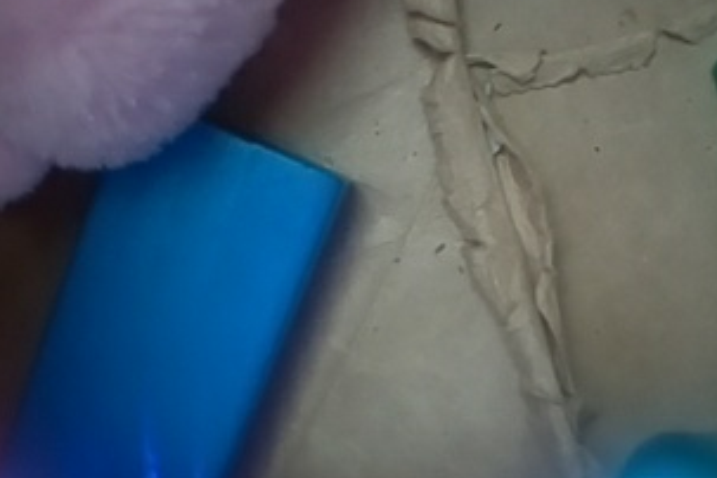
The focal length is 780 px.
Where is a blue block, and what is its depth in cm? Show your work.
Location: (204, 240)
Opposite edges: (55, 308), (263, 392)
Size in the image = √((263 − 55)² + (392 − 308)²) = 224 px
Real size ≈ 3.4 cm
Distance from the camera = focal length × real size / size in the image = 780 × 3.4 / 224 = 11.8 cm
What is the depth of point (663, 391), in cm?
12.2
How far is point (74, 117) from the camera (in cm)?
8.9
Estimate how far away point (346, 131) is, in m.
0.130
